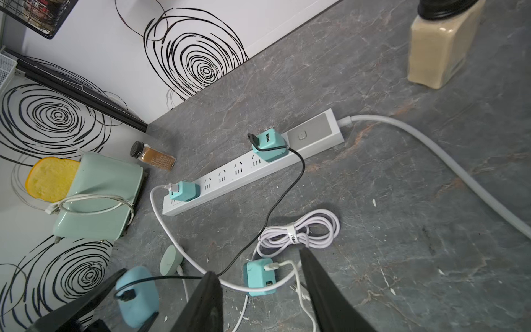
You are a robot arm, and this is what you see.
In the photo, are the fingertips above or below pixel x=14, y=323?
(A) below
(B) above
B
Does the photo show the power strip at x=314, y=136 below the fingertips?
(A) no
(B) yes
A
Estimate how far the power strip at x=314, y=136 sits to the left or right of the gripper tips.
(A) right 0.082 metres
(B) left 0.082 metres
A
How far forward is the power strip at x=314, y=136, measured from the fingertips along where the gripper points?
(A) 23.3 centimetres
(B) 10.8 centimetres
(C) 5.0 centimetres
A
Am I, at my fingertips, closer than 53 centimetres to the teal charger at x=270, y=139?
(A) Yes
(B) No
A
